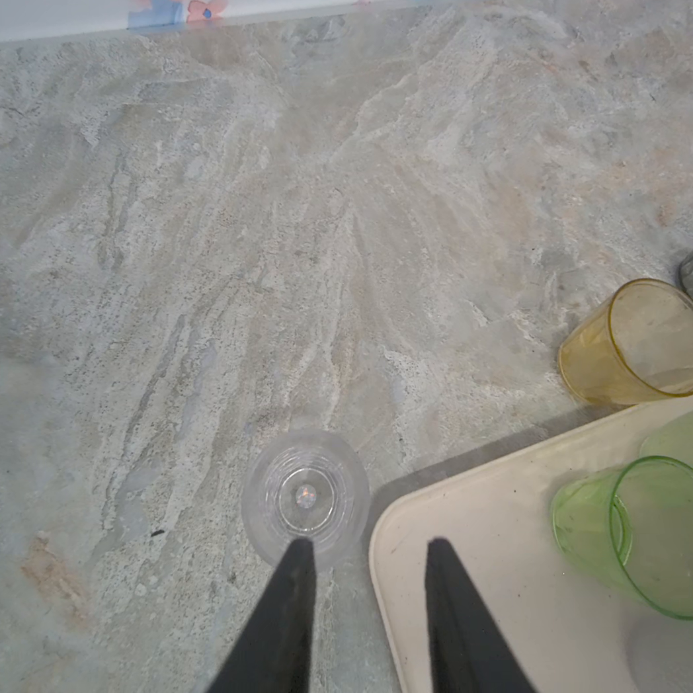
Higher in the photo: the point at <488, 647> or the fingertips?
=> The fingertips.
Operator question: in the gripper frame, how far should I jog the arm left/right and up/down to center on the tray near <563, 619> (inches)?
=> 4.8 inches to the right, 8.2 inches down.
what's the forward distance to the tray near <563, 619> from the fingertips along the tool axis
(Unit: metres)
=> 0.108 metres.
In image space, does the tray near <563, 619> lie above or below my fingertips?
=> Below.
